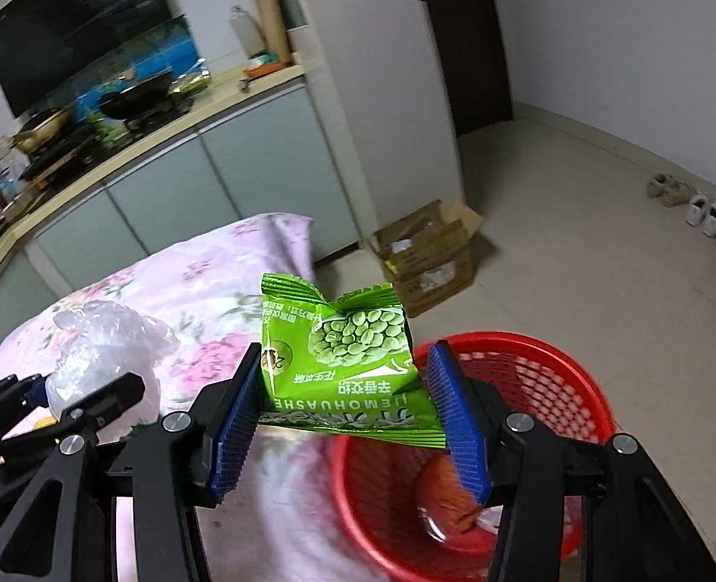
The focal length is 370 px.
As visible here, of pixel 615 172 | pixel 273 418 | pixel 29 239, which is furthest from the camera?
pixel 615 172

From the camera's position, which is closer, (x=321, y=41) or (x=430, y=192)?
(x=321, y=41)

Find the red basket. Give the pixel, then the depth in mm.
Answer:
[565, 384], 256 mm

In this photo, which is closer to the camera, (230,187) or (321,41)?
(321,41)

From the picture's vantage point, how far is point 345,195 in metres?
1.341

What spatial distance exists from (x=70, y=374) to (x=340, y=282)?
124.7 centimetres

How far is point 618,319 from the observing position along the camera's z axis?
933mm

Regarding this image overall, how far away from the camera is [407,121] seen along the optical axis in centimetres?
96.7

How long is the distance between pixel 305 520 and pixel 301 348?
0.568 feet

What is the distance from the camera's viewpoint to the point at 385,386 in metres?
0.090

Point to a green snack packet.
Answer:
(338, 348)

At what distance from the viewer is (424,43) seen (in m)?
0.838

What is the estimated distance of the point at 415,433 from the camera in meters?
0.101

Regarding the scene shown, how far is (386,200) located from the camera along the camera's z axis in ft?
3.618

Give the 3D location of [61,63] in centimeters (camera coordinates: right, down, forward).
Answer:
(-120.7, -89.1, 92.4)

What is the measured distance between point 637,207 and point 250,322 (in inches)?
62.20

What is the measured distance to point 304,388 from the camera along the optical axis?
0.313 ft

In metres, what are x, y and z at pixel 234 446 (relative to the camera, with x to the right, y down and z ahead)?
(-0.029, 0.038, 0.081)

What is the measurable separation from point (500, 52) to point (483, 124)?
47.9 cm
